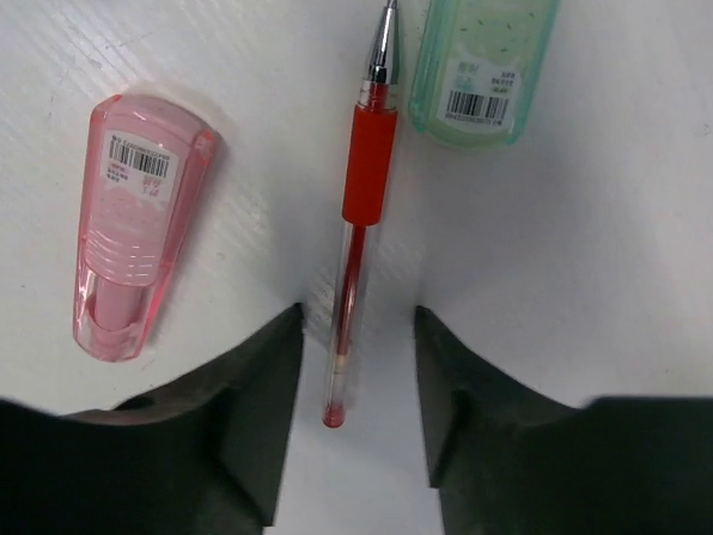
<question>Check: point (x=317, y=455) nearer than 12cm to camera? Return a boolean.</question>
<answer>false</answer>
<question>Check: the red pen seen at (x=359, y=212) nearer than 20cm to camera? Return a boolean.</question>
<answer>true</answer>
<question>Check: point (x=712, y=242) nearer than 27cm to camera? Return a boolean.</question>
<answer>true</answer>
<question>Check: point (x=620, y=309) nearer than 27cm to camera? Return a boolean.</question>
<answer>true</answer>
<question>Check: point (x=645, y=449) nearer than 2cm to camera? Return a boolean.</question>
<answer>false</answer>
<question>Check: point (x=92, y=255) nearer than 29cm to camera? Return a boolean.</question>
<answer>true</answer>
